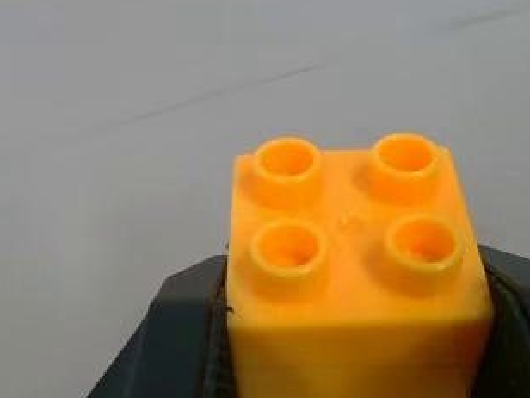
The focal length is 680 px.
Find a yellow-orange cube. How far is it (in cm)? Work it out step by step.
Pixel: (355, 302)
Edges: (231, 308), (489, 297)
Apparent size = sqrt((489 - 231)**2 + (308 - 297)**2) = 258 px
Actual size ~ 3.0 cm
Distance = focal length * actual size / apparent size = 680 * 3.0 / 258 = 7.9 cm
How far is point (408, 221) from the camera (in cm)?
8.1
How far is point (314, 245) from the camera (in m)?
0.082
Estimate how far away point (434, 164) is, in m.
0.089
